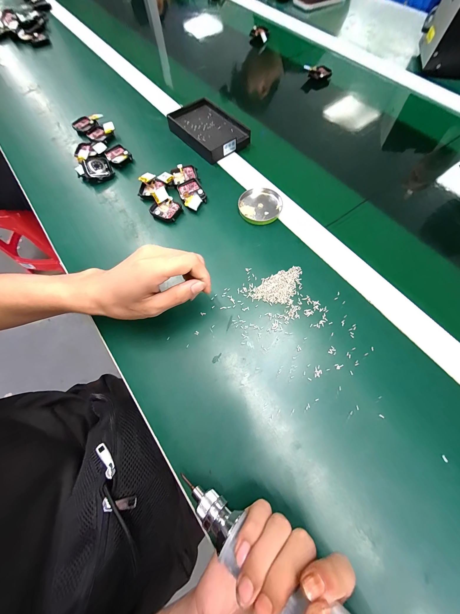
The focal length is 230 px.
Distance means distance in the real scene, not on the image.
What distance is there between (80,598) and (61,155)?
627mm

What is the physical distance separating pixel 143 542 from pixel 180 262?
1.152 ft

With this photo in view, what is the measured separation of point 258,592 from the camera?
0.479 ft

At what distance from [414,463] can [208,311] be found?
26.8 centimetres

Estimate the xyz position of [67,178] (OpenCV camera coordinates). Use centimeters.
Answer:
(-27.7, -22.0, 38.8)

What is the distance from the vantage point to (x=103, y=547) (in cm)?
25.0

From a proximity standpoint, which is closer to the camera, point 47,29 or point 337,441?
point 337,441

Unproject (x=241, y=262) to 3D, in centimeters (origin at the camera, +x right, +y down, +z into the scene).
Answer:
(1.5, -6.1, 31.7)

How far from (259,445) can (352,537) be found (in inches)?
4.27

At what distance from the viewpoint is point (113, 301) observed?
223 mm

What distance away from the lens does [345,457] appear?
9.09 inches

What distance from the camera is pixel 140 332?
280 mm

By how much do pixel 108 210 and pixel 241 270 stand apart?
24.2 cm

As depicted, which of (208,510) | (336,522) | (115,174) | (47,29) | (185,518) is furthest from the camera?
(47,29)

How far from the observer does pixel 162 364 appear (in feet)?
0.876

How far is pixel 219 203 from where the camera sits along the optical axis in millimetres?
356

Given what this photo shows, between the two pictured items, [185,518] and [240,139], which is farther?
[240,139]

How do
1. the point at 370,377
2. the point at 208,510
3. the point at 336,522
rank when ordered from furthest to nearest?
the point at 370,377
the point at 336,522
the point at 208,510

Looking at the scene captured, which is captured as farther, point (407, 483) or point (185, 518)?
point (185, 518)

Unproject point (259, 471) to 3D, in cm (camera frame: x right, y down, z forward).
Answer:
(2.9, 16.6, 22.9)

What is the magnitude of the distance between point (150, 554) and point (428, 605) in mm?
290

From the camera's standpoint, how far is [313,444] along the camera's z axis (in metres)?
0.234

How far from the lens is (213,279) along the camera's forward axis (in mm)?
313
